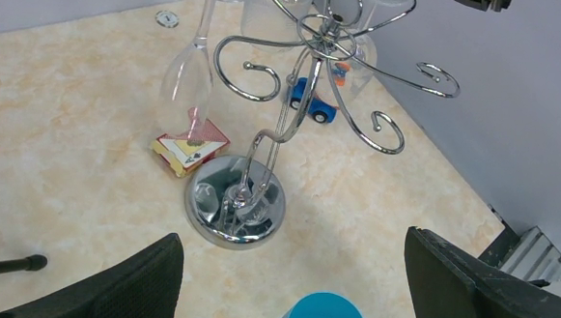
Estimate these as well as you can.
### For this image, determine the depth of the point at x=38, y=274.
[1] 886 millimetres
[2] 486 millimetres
2

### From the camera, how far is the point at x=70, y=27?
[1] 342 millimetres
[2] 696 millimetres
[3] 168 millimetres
2

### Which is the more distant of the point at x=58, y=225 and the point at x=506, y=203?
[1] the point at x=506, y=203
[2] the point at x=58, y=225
1

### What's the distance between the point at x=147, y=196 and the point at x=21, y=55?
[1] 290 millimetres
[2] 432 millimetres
1

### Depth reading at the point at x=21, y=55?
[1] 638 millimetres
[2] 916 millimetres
1

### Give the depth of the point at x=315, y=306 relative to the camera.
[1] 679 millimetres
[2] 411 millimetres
2

